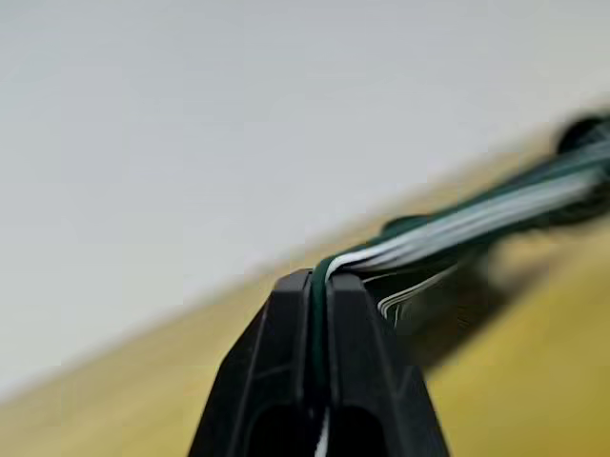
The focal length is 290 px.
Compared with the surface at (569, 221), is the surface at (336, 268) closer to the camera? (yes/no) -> Yes.
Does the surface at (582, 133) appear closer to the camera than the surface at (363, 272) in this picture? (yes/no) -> No.
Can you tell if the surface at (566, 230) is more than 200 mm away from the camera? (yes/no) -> No.
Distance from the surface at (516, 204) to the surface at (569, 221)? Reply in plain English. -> Around 35 mm.
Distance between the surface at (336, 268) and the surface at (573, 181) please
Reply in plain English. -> They're about 116 mm apart.
